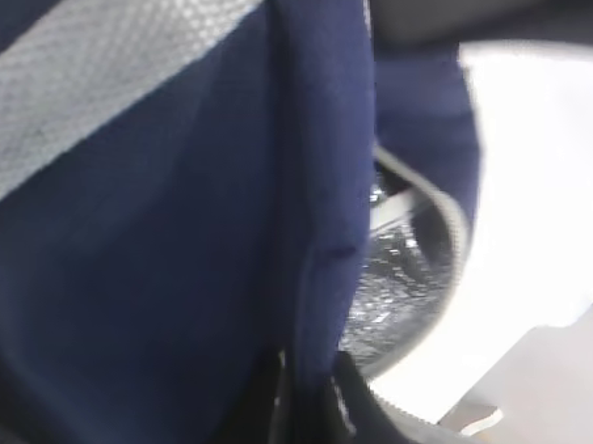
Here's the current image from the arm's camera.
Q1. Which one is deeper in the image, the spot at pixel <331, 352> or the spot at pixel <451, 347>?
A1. The spot at pixel <451, 347>

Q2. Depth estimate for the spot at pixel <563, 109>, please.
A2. Around 0.561 meters

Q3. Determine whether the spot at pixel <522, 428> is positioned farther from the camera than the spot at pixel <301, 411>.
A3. Yes

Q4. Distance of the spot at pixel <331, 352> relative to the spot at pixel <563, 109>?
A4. Around 0.517 meters

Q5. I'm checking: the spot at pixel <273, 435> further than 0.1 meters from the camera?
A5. No

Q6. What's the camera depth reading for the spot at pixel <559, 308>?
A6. Around 0.501 meters

